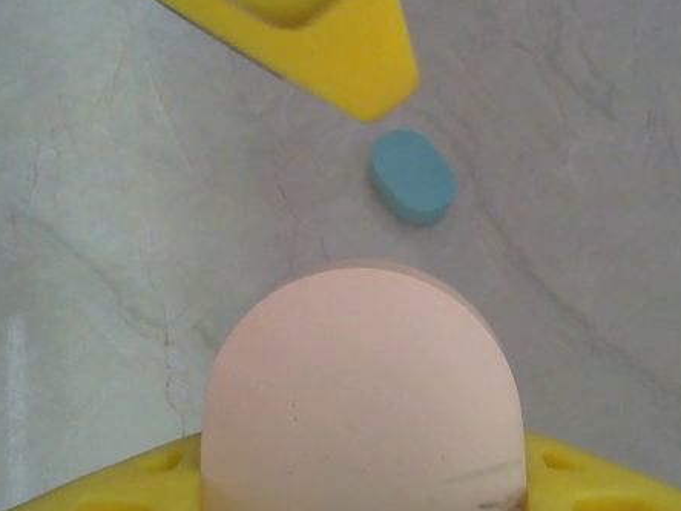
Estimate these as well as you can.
- Given the pink case at pixel (361, 444) and the blue case at pixel (411, 175), return the one farther from the camera. Format: JSON
- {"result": "blue case"}
- depth of the spot at (381, 224)
In millimeters, please. No need to be exact. Format: JSON
- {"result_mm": 371}
- the depth at the spot at (445, 402)? In millimeters, please. No need to be exact. Format: JSON
- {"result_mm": 71}
- what depth is the spot at (206, 307) at
In millimeters, please. No need to be exact. Format: JSON
- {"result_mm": 344}
- Camera distance of the spot at (89, 69)? In millimeters, please. No need to be exact. Format: JSON
- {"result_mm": 397}
